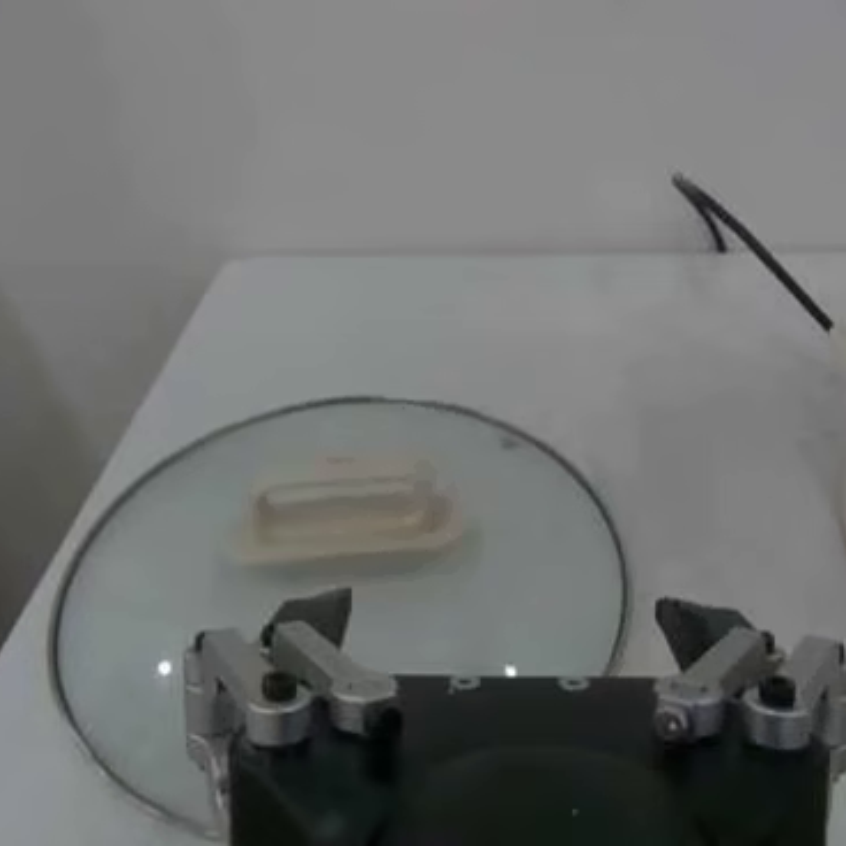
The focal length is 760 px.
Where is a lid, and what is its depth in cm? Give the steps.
Pixel: (495, 603)
Edge pixels: (55, 694), (584, 482)
Apparent size = √((584 - 55)² + (694 - 482)²) = 570 px
Actual size ≈ 28.1 cm
Depth = focal length × actual size / apparent size = 760 × 28.1 / 570 = 37.5 cm
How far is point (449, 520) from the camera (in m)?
0.37
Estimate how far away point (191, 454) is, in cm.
44.9
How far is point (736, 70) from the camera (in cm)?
58.8
